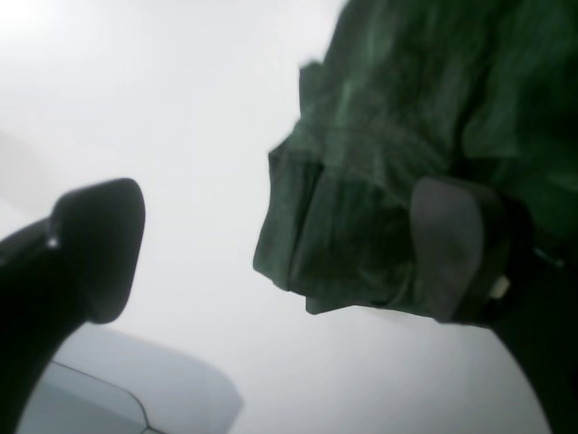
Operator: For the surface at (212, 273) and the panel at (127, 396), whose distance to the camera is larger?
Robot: The panel at (127, 396)
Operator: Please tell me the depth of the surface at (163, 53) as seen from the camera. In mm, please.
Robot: 221 mm
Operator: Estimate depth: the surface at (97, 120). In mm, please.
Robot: 269 mm
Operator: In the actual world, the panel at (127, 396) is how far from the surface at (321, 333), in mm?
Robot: 345 mm
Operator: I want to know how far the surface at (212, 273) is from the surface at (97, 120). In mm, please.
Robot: 155 mm
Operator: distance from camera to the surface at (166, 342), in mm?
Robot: 375 mm
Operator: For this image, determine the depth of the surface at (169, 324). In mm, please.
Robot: 357 mm
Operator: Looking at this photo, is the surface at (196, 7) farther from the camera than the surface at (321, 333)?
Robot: No
